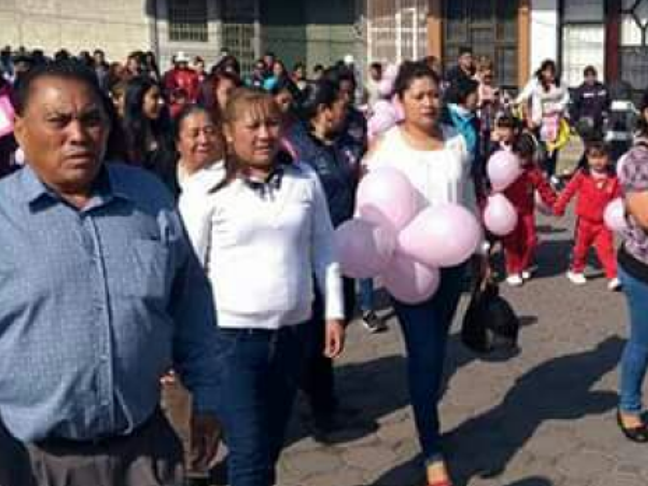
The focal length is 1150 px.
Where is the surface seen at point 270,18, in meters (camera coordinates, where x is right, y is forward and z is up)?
(-1.30, 28.49, 5.51)

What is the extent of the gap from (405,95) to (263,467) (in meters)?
1.71

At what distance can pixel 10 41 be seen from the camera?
3911cm

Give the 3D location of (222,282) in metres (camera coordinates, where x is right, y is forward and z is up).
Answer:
(-0.36, 4.21, -0.14)

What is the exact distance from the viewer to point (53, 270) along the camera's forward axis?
2.81 m

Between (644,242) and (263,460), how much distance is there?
2081 millimetres

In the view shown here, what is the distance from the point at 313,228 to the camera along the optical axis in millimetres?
4339

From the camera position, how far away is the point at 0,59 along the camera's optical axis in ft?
88.0

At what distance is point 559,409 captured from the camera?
614 cm

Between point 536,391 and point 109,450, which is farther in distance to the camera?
point 536,391

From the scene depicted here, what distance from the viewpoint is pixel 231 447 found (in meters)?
4.10

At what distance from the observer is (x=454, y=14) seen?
2134 centimetres

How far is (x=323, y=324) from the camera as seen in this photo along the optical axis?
5194 mm

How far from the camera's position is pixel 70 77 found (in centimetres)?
290

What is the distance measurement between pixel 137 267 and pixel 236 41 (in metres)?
27.3

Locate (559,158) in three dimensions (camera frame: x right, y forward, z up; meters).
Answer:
(3.54, 17.08, 1.28)

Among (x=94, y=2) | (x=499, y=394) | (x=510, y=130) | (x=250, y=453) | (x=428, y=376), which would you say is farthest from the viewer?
(x=94, y=2)

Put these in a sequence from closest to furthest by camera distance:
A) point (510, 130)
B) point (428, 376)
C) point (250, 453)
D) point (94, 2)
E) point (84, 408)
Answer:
point (84, 408), point (250, 453), point (428, 376), point (510, 130), point (94, 2)

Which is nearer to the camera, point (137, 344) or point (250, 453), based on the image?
point (137, 344)

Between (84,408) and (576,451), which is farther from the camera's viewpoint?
(576,451)

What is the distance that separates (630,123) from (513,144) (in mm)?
7467

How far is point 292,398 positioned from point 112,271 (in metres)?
1.84

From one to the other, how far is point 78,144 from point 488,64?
11.7 meters
